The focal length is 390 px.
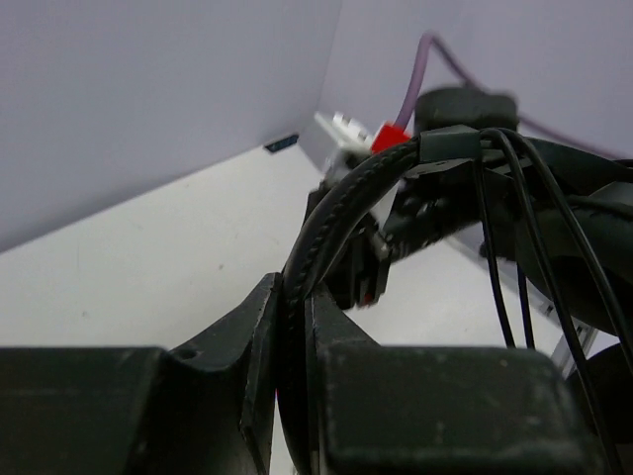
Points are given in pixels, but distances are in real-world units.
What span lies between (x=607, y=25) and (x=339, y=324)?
68.3cm

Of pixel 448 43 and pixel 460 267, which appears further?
pixel 460 267

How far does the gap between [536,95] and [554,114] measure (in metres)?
0.042

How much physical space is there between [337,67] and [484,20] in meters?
0.320

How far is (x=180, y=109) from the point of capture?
669 mm

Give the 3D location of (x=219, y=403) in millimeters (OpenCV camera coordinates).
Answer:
(-12, 21, 50)

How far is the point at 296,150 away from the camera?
2.994 ft

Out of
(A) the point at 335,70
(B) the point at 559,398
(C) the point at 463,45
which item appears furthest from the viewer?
(A) the point at 335,70

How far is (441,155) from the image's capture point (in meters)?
0.132

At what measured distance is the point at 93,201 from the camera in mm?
657

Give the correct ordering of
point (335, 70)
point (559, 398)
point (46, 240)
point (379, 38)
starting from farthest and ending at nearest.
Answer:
point (335, 70), point (379, 38), point (46, 240), point (559, 398)

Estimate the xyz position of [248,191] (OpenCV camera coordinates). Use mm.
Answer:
(-122, -101, 790)

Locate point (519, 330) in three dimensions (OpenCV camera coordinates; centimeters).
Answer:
(37.6, 15.8, 68.7)

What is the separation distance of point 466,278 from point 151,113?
0.638m

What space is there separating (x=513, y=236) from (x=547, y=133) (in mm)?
465

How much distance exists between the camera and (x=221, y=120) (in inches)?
29.60

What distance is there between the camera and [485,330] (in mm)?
673

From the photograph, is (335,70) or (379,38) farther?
(335,70)

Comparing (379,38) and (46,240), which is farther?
(379,38)

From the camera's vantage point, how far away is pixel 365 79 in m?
0.824

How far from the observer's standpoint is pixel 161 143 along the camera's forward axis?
0.686 m

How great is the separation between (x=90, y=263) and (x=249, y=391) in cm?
63.6

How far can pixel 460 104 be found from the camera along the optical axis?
0.273 metres
